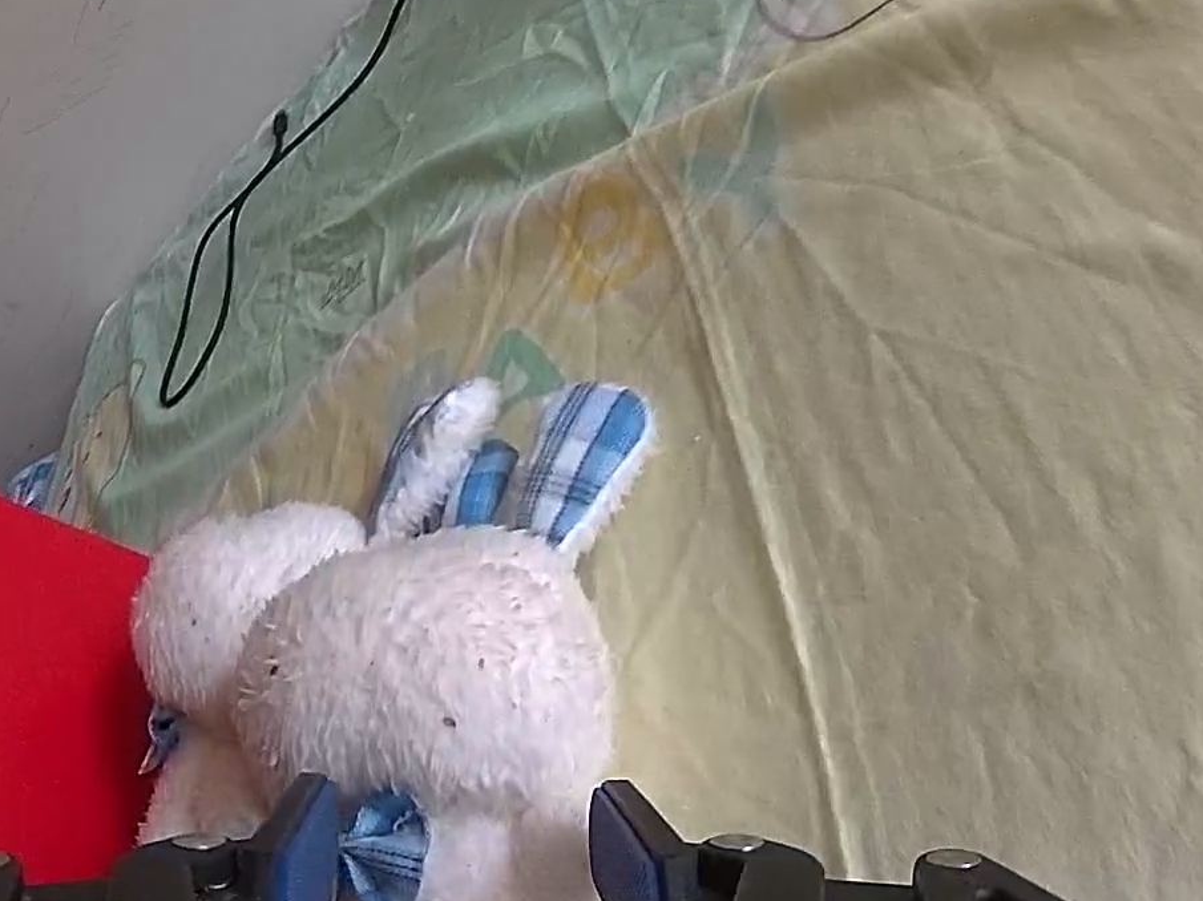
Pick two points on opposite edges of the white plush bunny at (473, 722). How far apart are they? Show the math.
True size ≈ 7.2 cm
Endpoints: (236, 704), (610, 733)
Apparent size = √((610 - 236)² + (733 - 704)²) = 375 px
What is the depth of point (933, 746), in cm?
15.2
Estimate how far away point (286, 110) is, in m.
0.589
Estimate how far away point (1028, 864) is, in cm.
13.1
